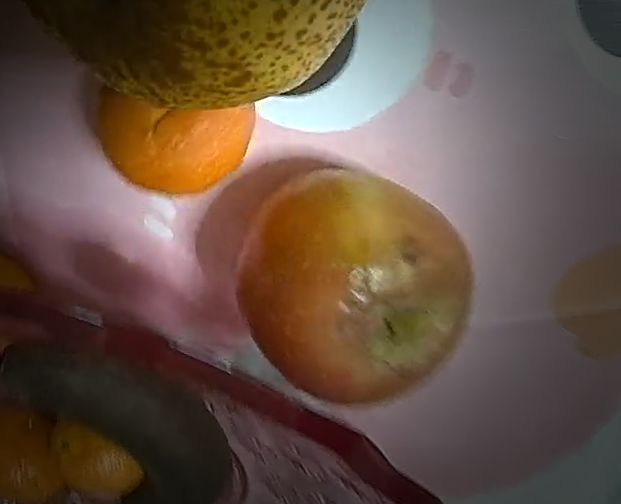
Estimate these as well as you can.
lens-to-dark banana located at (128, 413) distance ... 182 millimeters.
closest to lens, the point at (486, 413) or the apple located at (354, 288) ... The apple located at (354, 288).
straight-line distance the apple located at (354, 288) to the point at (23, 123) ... 131 millimeters.
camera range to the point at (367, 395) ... 159 millimeters.
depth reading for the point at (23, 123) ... 189 millimeters.
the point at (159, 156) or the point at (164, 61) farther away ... The point at (159, 156).
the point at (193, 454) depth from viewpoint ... 201 millimeters.
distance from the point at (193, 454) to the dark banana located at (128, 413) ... 32 millimeters.
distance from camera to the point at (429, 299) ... 152 millimeters.
